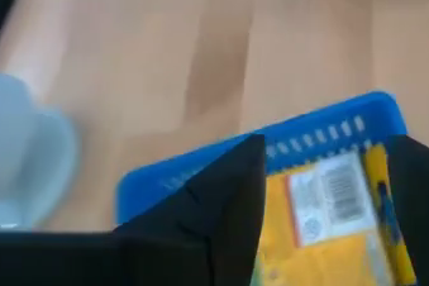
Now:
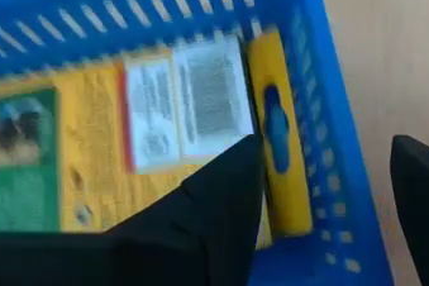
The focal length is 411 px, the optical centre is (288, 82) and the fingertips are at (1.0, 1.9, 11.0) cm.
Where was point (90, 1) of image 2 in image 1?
[268, 143]
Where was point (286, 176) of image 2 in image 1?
[398, 245]
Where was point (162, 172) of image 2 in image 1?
[317, 246]
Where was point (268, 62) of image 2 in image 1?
[378, 166]
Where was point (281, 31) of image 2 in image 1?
[383, 146]
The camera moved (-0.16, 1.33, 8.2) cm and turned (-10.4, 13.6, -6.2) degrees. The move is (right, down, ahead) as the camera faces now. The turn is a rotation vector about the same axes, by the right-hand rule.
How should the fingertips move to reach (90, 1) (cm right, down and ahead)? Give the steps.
In image 1: (268, 143)
Lens distortion: small
Without the rotation = (268, 143) rotated by (10.4, -13.6, 6.2) degrees = (165, 61)
Parallax in x = 165 - 90 = 75 px
Pixels from centre = 165 - 288 = -123 px
Depth = (focal length * move right - pixels from centre * move ahead) / parallax = (411 * (-0.16) - (-123) * 8.2) / 75 = (-65.76 - (-1008.6)) / 75 = 942.84 / 75 = 12.6 cm
Right of the camera = (x - centre x) * depth / focal length = (90 - 288) * 12.6 / 411 = -6.1 cm
Down from the camera = (y - centre y) * depth / focal length = (1 - 82) * 12.6 / 411 = -2.5 cm
From the fingertips = (right, down, depth) - fingertips = (-6.1, -2.5, 12.6) - (1.0, 1.9, 11.0) = (-7.1, -4.4, 1.6) cm
Between the fingers? no
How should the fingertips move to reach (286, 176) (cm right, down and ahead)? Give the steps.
In image 1: (398, 245)
Lens distortion: small, but the parallax is too slight for a reliable depth
Depth: about 12.8 cm
Right of the camera = (x - centre x) * depth / focal length = (286 - 288) * 12.8 / 411 = -0.1 cm
Down from the camera = (y - centre y) * depth / focal length = (176 - 82) * 12.8 / 411 = 2.9 cm
From the fingertips = (right, down, depth) - fingertips = (-0.1, 2.9, 12.8) - (1.0, 1.9, 11.0) = (-1.1, 1.0, 1.8) cm
Between the fingers? maybe
